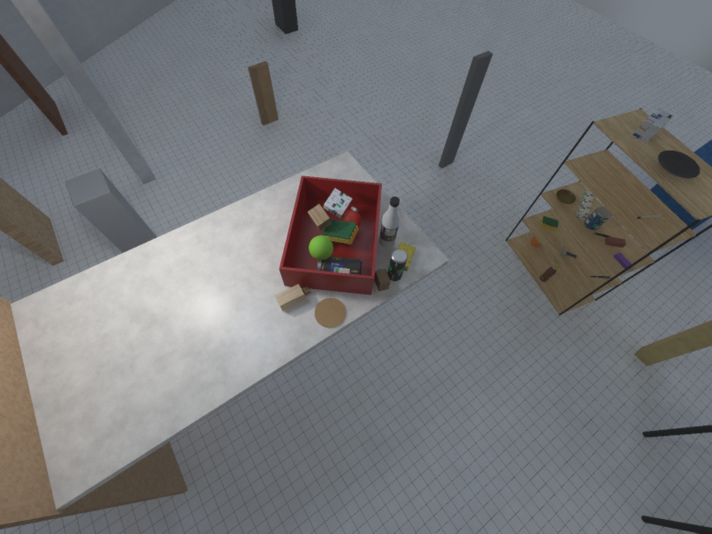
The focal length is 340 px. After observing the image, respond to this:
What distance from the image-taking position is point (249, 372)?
1.035m

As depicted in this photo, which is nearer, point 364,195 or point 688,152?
point 364,195

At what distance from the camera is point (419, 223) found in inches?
92.90

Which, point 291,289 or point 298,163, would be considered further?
point 298,163

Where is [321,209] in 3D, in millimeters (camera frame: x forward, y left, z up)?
(1162, 116, 194)

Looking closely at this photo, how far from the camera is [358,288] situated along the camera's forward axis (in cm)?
114.2

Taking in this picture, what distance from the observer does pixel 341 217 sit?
1251 mm

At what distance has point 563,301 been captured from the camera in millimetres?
2096

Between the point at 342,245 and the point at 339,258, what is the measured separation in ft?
0.407

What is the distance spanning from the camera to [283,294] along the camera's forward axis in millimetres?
1117

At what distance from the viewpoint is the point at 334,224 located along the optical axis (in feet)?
4.008

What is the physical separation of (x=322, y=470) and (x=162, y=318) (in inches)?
41.62

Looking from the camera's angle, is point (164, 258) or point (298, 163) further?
point (298, 163)

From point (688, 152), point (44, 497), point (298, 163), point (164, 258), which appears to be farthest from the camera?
point (298, 163)

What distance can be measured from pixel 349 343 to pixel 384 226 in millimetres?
953

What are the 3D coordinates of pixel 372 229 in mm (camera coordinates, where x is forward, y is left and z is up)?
(1308, -63, 144)

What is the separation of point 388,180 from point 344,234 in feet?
4.907

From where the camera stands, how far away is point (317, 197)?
1.356 metres

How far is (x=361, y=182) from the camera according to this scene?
4.153ft

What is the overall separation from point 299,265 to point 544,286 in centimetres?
166.2

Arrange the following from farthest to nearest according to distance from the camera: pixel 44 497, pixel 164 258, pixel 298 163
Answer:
pixel 298 163, pixel 164 258, pixel 44 497

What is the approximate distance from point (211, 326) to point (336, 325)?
40.3 cm

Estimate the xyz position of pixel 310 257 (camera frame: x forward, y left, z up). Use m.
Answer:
(1.237, 0.165, 0.034)
